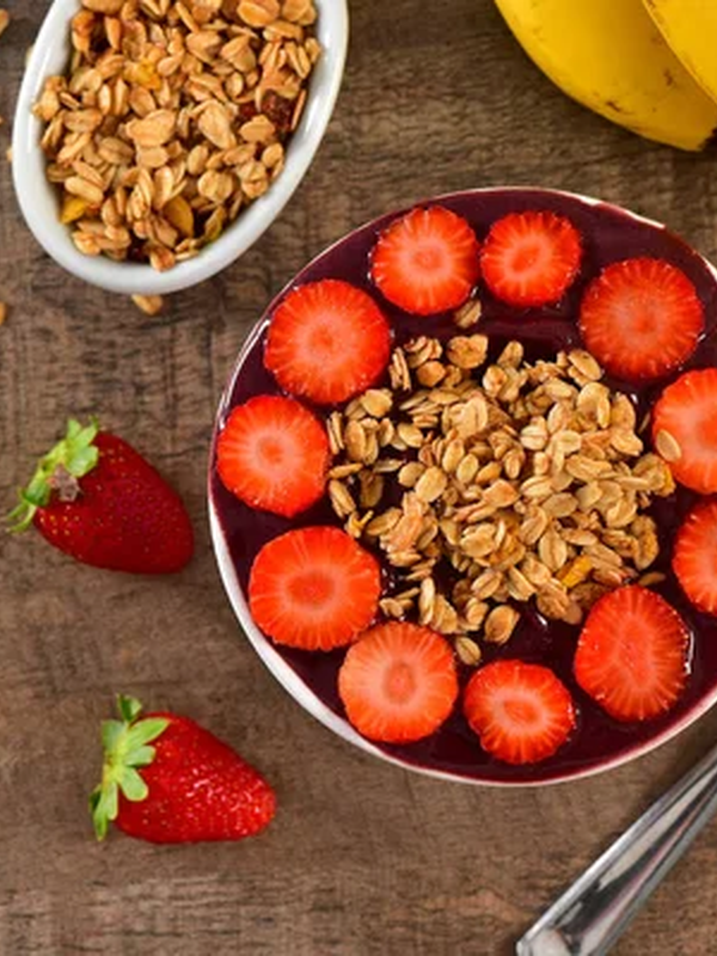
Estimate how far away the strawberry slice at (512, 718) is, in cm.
60.4
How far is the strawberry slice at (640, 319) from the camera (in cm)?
60.8
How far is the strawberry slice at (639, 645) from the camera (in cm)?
60.5
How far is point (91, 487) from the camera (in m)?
0.635
